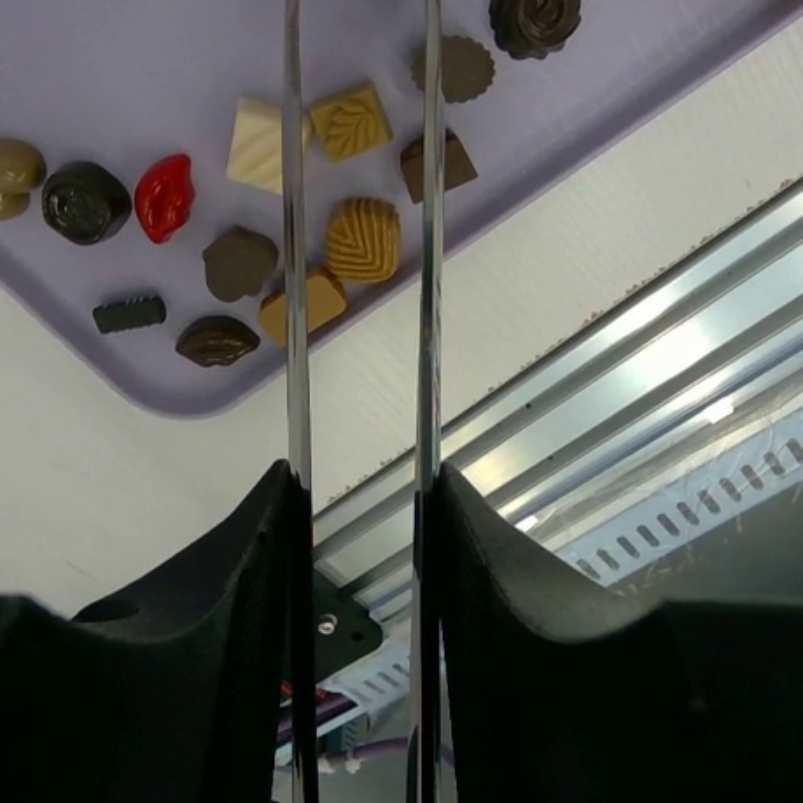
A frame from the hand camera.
> Does the direction the gripper faces take it within 5 centimeters of the chocolate near (363, 235)? Reply YES or NO.
YES
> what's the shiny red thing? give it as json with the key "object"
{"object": "lip-shaped candy"}
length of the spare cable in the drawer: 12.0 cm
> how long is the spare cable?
12.0 cm
> Ignoring left-right and up-down, how far ahead of the fingers along the approach axis is the chocolate near (363, 235)? (Unit: centimetres) A rough figure will do.
11
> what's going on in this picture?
a gripper with two thin metal fingers is held over a tray of assorted chocolate-like pieces, with a metal rail off to the side.
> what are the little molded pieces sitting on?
a light purple tray
